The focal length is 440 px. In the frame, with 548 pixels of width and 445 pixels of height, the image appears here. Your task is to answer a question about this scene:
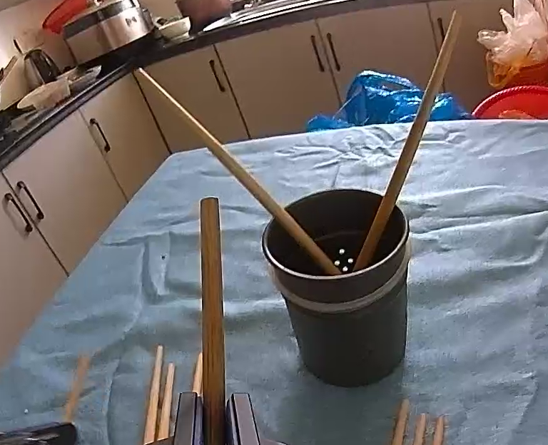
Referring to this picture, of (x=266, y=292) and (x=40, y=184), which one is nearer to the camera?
(x=266, y=292)

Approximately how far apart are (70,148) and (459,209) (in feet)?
3.914

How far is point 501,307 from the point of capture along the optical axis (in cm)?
28.5

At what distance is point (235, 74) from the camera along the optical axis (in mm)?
1510

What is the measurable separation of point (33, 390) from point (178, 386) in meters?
0.148

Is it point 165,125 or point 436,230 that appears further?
point 165,125

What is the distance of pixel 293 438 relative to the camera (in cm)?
24.5

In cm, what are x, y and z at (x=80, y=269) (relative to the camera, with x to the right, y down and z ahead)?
(-22.5, 5.1, 47.5)

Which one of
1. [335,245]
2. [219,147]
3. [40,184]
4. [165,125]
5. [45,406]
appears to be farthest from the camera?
[165,125]

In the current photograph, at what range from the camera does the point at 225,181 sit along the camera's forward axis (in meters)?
0.555

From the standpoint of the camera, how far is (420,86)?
4.490 ft

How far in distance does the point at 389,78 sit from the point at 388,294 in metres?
0.801

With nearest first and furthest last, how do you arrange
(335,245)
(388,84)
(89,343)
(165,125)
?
(335,245)
(89,343)
(388,84)
(165,125)

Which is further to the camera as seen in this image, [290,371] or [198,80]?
[198,80]

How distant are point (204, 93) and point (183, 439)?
160.1 cm

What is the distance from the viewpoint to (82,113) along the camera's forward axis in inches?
51.35

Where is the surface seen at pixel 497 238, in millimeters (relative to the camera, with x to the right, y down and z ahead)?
(193, 7, 343)

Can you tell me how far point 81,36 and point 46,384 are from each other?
5.075ft

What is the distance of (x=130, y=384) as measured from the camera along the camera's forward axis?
1.015 ft

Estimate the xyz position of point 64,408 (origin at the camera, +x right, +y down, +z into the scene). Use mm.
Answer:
(-168, 149, 302)

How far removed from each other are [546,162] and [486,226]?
149mm

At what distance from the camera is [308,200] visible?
0.272m

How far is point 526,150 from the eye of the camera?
446 mm
